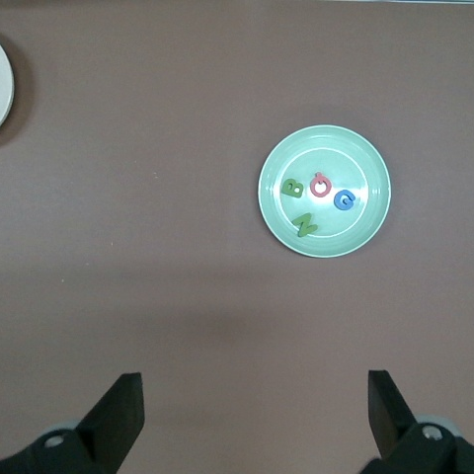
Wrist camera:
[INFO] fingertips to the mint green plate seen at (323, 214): 44.7 cm.
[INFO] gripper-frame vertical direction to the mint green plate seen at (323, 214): Up.
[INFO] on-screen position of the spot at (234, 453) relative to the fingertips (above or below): Below.
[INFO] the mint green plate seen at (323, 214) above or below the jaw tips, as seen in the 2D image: Above.
